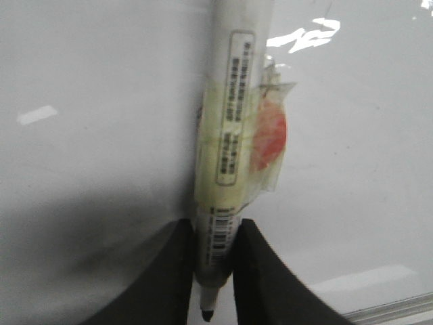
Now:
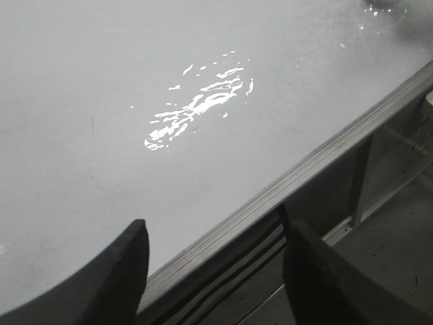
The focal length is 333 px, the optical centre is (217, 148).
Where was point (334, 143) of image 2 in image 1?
out of view
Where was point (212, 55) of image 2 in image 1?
out of view
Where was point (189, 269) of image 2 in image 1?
out of view
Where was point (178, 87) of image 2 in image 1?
out of view
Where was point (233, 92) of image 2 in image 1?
out of view
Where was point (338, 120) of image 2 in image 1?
out of view
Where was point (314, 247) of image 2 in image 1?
on the gripper
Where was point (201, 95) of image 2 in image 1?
out of view
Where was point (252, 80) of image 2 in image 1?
out of view
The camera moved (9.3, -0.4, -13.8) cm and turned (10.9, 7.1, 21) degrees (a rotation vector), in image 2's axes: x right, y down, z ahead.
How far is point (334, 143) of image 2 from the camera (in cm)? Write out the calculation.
Match in image 1: out of view, so can't triangulate
Depth ≈ 31.2 cm
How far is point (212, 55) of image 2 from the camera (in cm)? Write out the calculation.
Match in image 1: out of view, so can't triangulate
Depth ≈ 27.3 cm
